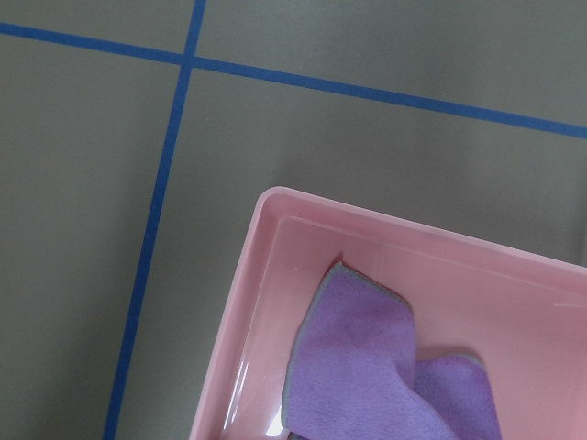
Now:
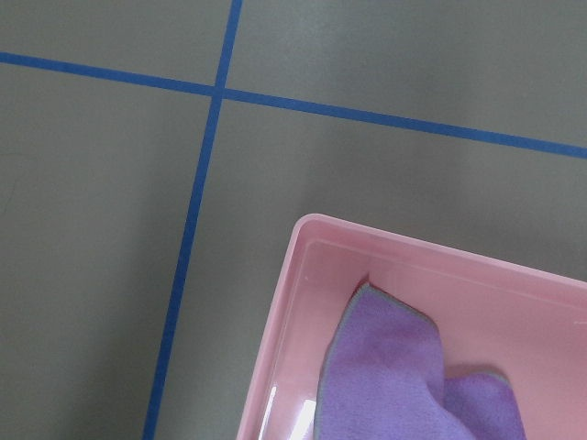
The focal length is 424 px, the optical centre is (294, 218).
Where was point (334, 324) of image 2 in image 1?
[305, 304]
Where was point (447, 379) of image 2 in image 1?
[419, 361]
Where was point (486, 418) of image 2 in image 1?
[458, 400]
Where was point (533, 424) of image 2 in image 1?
[506, 407]
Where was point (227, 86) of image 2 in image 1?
[196, 54]
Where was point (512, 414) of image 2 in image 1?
[484, 397]
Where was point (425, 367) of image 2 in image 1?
[396, 348]
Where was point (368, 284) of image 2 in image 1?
[341, 263]
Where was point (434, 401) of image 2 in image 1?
[403, 383]
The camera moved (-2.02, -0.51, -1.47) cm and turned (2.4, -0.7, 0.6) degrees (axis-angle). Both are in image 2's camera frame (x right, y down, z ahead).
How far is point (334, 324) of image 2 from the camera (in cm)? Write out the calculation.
Same point in image 1: (305, 304)
Lens distortion: small
Without the rotation = (305, 304) rotated by (-2.4, 0.7, -0.6) degrees = (311, 323)
Disparity in x = 311 - 334 = -23 px
Pixels from centre = 311 - 294 = 17 px
Depth = (focal length * move right - pixels from centre * move ahead) / disparity = (424 * (-2.02) - 17 * (-1.47)) / (-23) = (-856.48 - (-24.99)) / (-23) = -831.49 / (-23) = 36.2 cm
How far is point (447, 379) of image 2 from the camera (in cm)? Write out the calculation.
Same point in image 1: (419, 361)
Lens distortion: small
Without the rotation = (419, 361) rotated by (-2.4, 0.7, -0.6) degrees = (428, 380)
Disparity in x = 428 - 447 = -19 px
Pixels from centre = 428 - 294 = 134 px
Depth = (focal length * move right - pixels from centre * move ahead) / disparity = (424 * (-2.02) - 134 * (-1.47)) / (-19) = (-856.48 - (-196.98)) / (-19) = -659.5 / (-19) = 34.7 cm
